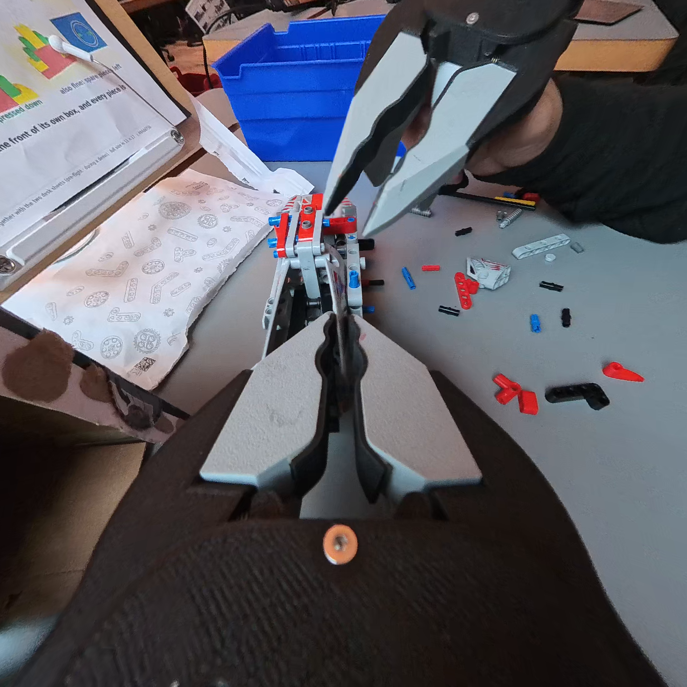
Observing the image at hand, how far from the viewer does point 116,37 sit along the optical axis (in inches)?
10.37

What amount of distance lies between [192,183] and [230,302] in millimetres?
183

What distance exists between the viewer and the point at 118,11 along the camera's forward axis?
268 millimetres

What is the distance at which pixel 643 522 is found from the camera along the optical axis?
14.8 cm

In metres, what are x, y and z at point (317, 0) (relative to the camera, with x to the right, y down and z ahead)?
(-0.060, -0.778, 0.653)

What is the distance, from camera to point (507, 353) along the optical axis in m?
0.21

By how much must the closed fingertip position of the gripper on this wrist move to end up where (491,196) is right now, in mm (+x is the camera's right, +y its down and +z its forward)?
(165, -149, 169)

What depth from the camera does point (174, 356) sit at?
0.22 m

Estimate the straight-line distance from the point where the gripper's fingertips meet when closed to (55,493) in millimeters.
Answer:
203

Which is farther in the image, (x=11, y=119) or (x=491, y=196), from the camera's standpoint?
(x=491, y=196)

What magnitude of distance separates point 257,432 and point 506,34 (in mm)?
209

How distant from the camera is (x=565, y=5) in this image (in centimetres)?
13.3

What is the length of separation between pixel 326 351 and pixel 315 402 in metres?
0.03

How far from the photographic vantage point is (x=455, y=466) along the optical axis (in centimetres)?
6.7

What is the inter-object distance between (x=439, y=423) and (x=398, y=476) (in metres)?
0.02

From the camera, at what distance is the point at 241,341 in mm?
230

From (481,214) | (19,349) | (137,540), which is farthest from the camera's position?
(481,214)

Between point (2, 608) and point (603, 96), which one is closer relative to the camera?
point (2, 608)

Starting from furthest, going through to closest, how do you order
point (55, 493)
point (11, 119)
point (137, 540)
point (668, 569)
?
point (11, 119) → point (55, 493) → point (668, 569) → point (137, 540)

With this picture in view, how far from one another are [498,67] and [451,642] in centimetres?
21.3

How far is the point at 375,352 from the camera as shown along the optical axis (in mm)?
103

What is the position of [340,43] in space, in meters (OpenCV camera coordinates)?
(-0.005, -0.445, 0.427)

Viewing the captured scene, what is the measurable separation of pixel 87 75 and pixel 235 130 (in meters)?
0.27

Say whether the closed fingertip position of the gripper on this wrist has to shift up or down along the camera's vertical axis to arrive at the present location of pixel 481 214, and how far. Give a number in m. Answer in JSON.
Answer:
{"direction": "up", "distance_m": 0.120}

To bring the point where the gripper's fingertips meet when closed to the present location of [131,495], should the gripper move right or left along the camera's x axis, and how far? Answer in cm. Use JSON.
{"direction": "left", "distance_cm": 4.4}

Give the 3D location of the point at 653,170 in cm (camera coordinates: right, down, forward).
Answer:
(24.8, -13.9, 23.1)
